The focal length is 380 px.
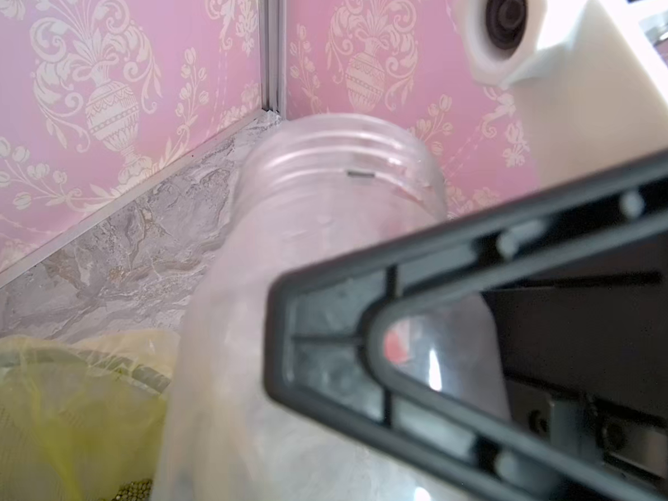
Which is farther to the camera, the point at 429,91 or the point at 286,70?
the point at 286,70

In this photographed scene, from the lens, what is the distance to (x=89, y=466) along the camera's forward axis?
279mm

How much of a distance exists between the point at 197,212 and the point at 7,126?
0.803 ft

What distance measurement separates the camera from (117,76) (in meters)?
0.539

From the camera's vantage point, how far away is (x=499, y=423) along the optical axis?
4.3cm

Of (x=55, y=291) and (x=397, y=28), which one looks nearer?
(x=55, y=291)

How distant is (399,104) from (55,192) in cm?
55.4

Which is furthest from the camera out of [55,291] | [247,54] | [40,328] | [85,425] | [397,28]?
[247,54]

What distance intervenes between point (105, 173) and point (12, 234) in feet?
0.486

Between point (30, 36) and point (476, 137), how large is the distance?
605mm

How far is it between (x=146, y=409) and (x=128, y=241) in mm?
430

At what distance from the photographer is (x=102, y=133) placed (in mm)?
557

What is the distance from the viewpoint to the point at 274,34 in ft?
2.382

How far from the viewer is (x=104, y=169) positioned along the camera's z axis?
0.588 m

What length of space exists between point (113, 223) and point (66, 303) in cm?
13.7

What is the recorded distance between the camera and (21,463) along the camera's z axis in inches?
9.26

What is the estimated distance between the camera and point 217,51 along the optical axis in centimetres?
66.0

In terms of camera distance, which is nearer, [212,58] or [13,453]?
[13,453]

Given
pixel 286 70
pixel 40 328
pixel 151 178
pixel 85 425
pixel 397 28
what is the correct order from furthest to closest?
pixel 286 70 > pixel 151 178 > pixel 397 28 > pixel 40 328 > pixel 85 425

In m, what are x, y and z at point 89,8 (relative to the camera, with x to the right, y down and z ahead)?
(-0.298, -0.273, 0.471)

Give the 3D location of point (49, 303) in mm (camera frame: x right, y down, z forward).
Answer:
(-377, 66, 491)

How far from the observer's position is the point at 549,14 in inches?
3.92

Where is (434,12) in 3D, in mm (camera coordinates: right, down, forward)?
(142, -317, 558)
